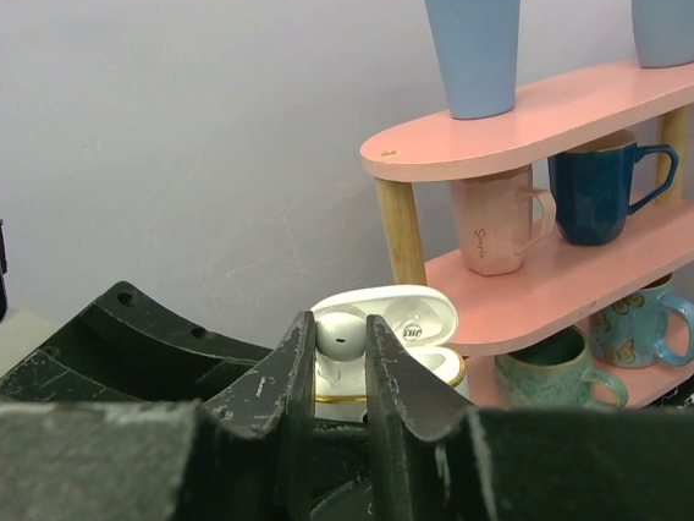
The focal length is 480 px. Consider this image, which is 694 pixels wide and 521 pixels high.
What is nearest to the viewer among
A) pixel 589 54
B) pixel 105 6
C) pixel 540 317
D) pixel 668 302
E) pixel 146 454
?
pixel 146 454

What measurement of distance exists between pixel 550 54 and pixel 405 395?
2.366ft

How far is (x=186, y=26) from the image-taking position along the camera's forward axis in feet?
1.70

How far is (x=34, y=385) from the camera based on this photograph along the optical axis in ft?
0.47

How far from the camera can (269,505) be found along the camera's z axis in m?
0.06

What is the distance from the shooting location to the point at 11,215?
1.594 feet

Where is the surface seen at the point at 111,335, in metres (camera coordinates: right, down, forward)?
(-0.089, 0.029, 0.180)

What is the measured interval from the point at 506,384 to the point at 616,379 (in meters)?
0.11

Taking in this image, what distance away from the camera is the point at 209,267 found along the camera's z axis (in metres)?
0.60

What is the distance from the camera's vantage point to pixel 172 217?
0.56 m

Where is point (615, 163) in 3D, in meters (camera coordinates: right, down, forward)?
(0.264, -0.096, 0.468)

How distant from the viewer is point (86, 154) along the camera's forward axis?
1.655 ft

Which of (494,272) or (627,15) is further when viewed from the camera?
(627,15)

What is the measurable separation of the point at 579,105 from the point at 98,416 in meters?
0.46

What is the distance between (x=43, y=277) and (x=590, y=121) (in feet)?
1.81

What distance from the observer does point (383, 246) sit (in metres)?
0.73

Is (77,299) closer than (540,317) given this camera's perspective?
No

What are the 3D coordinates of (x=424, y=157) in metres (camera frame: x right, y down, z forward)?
(0.060, -0.080, 0.371)

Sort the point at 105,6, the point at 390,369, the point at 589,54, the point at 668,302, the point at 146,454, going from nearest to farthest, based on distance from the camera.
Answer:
the point at 146,454 < the point at 390,369 < the point at 105,6 < the point at 668,302 < the point at 589,54

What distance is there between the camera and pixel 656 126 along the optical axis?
0.55m

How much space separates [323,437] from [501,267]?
390mm

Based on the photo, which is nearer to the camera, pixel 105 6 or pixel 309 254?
pixel 105 6

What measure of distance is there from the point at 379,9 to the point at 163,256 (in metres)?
0.42
